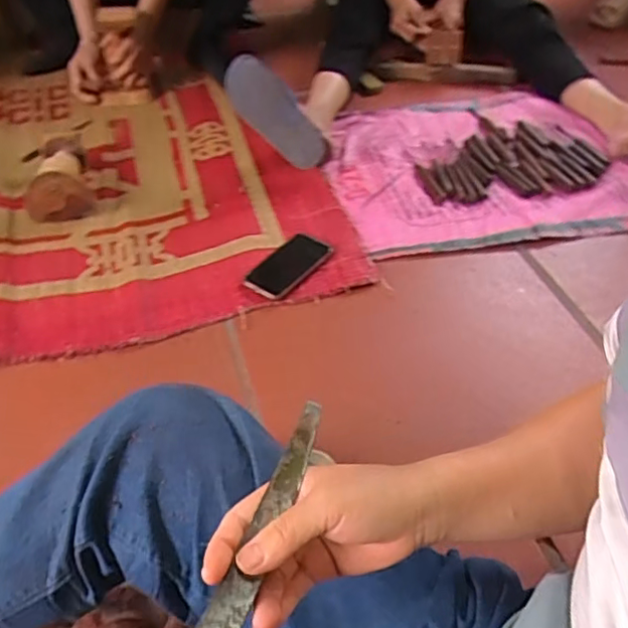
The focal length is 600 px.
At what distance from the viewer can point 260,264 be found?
94.7 centimetres

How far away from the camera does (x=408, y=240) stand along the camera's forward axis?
1010mm

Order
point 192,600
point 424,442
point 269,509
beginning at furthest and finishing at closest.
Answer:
point 424,442 > point 192,600 > point 269,509

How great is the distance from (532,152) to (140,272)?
769 mm

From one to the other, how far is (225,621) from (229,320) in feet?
1.972

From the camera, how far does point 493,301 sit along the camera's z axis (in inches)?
36.11

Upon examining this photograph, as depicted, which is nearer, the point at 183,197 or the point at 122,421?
the point at 122,421

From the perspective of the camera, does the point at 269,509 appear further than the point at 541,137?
No

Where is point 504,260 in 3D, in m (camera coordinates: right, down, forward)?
(0.306, -0.085, 0.988)

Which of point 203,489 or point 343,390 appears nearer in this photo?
point 203,489

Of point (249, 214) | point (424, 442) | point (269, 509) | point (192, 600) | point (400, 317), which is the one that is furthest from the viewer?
point (249, 214)

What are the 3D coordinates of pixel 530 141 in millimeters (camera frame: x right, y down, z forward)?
(420, -334, 1208)

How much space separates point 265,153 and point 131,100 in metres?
0.386

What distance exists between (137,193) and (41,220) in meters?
0.175

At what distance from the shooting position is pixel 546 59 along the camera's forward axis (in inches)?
52.67

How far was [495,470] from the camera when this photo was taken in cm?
37.1

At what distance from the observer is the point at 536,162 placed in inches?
44.88

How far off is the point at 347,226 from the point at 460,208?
0.200 m

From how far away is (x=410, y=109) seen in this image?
128.5 cm

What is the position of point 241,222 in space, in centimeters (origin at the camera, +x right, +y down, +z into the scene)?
(-12.5, -15.4, 102.4)

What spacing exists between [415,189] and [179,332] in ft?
1.707

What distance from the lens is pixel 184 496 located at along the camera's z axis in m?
0.426

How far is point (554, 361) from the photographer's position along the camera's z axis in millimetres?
821
